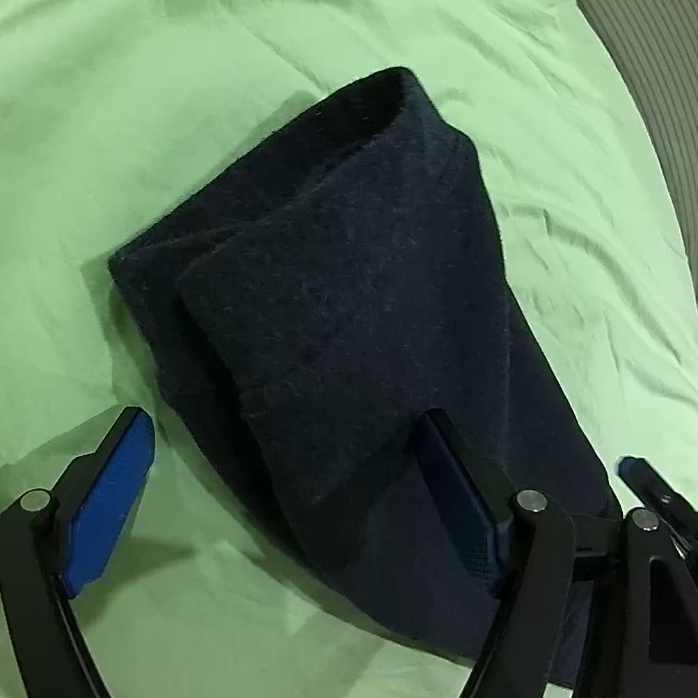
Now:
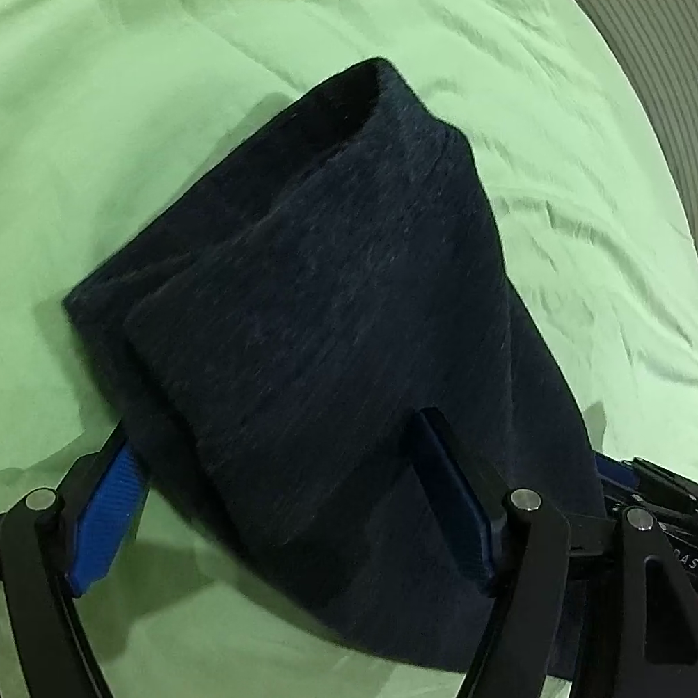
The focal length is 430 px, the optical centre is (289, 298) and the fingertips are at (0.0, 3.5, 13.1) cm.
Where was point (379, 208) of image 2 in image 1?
[403, 194]
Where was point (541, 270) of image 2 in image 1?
[535, 273]
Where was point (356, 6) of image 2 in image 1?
[378, 14]
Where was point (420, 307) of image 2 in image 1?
[436, 290]
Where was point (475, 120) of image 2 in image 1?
[481, 129]
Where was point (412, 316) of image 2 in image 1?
[429, 297]
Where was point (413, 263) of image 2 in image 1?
[430, 248]
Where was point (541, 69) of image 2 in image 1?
[548, 83]
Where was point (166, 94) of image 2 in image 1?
[204, 84]
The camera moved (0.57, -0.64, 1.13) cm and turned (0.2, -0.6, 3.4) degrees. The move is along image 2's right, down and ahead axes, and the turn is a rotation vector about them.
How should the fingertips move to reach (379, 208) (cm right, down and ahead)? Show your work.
Same point in image 1: (403, 194)
Lens distortion: too large to triangulate
Depth by eye ≈ 11.1 cm
Right of the camera = (x - centre x) · depth / focal length = (379 - 289) · 11.1 / 430 = 2.3 cm
Down from the camera = (y - centre y) · depth / focal length = (208 - 298) · 11.1 / 430 = -2.3 cm
From the fingertips = (right, down, depth) - fingertips = (2.3, -2.3, 11.1) - (0.0, 3.5, 13.1) = (2.3, -5.8, -2.0) cm
Between the fingers? no
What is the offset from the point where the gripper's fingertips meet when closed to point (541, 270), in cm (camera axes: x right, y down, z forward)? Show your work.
Same point in image 1: (535, 273)
Lens distortion: too large to triangulate
Depth by eye ≈ 18.2 cm
Right of the camera ≈ 12.2 cm
Down from the camera ≈ -1.4 cm
From the fingertips = (right, down, depth) - fingertips = (12.2, -1.4, 18.2) - (0.0, 3.5, 13.1) = (12.2, -4.9, 5.1) cm
Between the fingers? no
